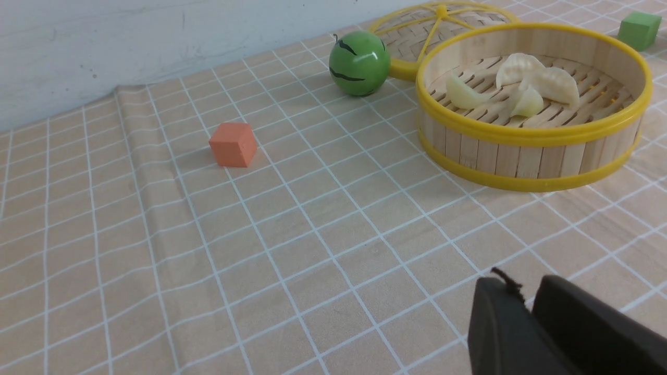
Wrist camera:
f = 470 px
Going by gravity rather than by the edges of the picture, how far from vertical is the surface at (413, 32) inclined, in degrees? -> about 78°
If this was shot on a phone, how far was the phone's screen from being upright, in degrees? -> about 41°
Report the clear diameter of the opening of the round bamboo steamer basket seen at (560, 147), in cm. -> about 20.1 centimetres
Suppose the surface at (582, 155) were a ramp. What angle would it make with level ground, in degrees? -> about 90°
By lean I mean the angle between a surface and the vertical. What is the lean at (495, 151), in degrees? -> about 2°
